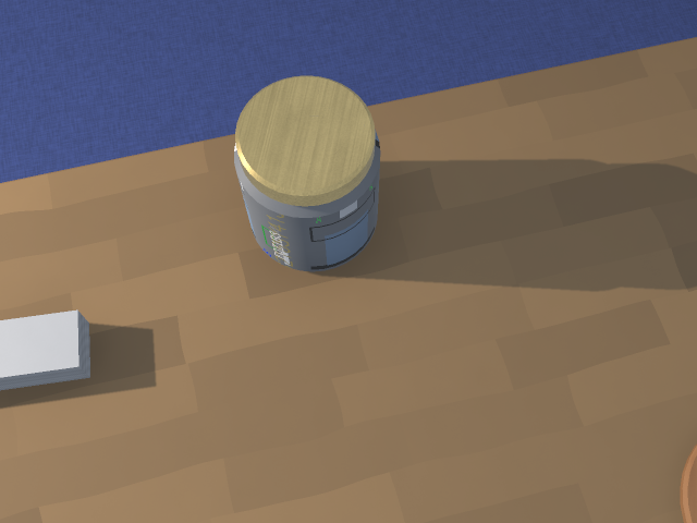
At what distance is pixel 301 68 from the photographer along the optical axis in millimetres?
1336

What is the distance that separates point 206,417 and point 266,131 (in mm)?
160

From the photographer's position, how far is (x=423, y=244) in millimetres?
508

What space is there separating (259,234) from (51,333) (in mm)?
123

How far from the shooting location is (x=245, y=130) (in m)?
0.428

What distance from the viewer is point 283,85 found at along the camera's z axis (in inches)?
17.26

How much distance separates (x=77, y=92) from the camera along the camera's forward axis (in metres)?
1.322

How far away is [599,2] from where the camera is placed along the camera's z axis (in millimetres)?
1382

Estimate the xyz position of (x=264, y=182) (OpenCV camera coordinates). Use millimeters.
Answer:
(-41, -38, 418)

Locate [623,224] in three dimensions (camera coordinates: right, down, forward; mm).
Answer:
(166, -22, 512)

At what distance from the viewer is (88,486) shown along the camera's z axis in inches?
17.94

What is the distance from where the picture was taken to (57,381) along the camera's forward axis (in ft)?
1.566

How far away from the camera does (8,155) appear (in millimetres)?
1279

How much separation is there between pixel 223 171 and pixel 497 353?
199 millimetres

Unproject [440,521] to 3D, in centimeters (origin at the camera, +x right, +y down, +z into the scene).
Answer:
(4.8, 13.6, 44.6)

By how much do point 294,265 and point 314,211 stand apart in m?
0.068
